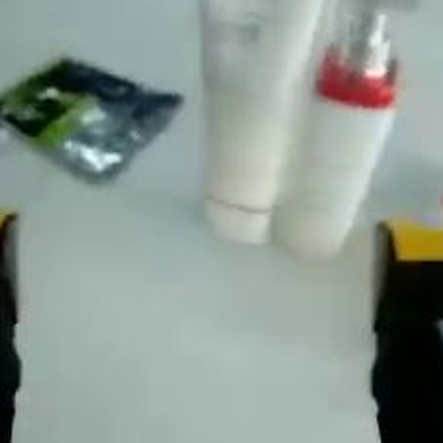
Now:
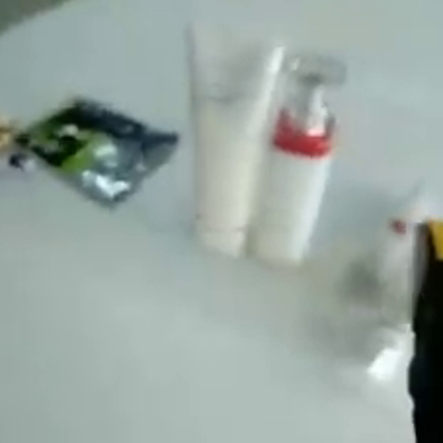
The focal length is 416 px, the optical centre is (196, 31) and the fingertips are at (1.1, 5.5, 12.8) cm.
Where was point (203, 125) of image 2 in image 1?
[221, 70]
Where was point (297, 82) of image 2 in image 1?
[351, 5]
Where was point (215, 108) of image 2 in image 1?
[238, 45]
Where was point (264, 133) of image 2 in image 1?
[305, 77]
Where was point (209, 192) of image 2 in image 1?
[227, 161]
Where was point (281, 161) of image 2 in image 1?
[328, 115]
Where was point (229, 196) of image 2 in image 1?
[253, 166]
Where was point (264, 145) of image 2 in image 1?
[304, 94]
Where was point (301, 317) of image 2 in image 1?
[340, 319]
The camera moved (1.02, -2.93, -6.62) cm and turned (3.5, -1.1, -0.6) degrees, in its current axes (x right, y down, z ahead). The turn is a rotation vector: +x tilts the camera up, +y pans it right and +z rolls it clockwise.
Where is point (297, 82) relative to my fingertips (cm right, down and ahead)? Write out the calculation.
In image 1: (351, 5)
Lens distortion: small
With the camera's turn undone = (351, 5) rotated by (-3.5, 1.1, 0.6) degrees = (360, 32)
Parallax in x = 360 - 297 = 63 px
Pixels from centre = 360 - 196 = 164 px
Depth = (focal length * move right - pixels from centre * move ahead) / parallax = (416 * 1.02 - 164 * (-6.62)) / 63 = (424.32 - (-1085.68)) / 63 = 1510 / 63 = 24.0 cm
Right of the camera: about 6.0 cm
Down from the camera: about 3.1 cm
Offset = (right, down, depth) - fingertips = (6.0, 3.1, 24.0) - (1.1, 5.5, 12.8) = (4.9, -2.4, 11.2) cm
Would the fingertips close on that exact spot? no
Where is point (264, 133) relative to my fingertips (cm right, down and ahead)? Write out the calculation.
In image 1: (305, 77)
Lens distortion: small
With the camera's turn undone = (305, 77) rotated by (-3.5, 1.1, 0.6) degrees = (314, 104)
Parallax in x = 314 - 264 = 50 px
Pixels from centre = 314 - 196 = 118 px
Depth = (focal length * move right - pixels from centre * move ahead) / parallax = (416 * 1.02 - 118 * (-6.62)) / 50 = (424.32 - (-781.16)) / 50 = 1205.48 / 50 = 24.1 cm
Right of the camera: about 4.0 cm
Down from the camera: about 6.1 cm
Offset = (right, down, depth) - fingertips = (4.0, 6.1, 24.1) - (1.1, 5.5, 12.8) = (2.9, 0.6, 11.3) cm
Would the fingertips close on that exact spot? no
